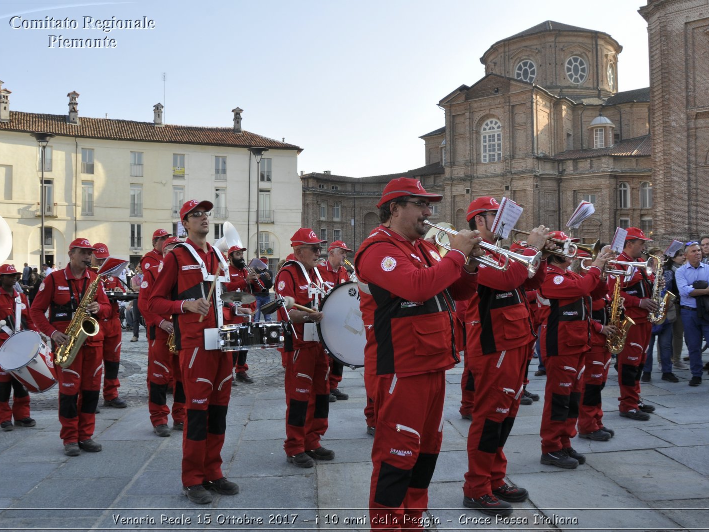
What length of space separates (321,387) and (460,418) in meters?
2.49

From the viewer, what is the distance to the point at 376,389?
3680mm

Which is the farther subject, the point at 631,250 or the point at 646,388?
the point at 646,388

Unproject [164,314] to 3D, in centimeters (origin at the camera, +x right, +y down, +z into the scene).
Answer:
(-163, 42, 502)

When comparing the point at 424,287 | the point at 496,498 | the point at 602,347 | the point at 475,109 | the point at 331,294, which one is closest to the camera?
the point at 424,287

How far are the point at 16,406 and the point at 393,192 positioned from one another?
6.11m

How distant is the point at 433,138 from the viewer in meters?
68.0

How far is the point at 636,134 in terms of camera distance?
60.1m

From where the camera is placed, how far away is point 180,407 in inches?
285

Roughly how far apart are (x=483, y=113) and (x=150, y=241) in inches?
1308

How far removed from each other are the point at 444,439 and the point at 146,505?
3210 mm

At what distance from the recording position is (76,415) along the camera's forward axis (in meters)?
6.25

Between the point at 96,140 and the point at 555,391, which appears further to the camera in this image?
the point at 96,140

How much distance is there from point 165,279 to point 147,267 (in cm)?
358

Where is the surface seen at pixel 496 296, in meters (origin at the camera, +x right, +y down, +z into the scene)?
(1.16, 0.25, 4.82)

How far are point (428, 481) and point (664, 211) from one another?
38649 millimetres

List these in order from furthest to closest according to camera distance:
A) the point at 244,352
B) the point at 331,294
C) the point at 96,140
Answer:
the point at 96,140, the point at 244,352, the point at 331,294

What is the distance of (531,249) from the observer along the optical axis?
465 cm

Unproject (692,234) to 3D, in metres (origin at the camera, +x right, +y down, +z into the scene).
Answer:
(20.59, -1.89, 36.16)

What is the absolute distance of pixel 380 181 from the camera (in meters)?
65.6

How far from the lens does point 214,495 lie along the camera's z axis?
487cm

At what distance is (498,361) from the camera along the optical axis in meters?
4.69

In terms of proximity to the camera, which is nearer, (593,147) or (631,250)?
(631,250)
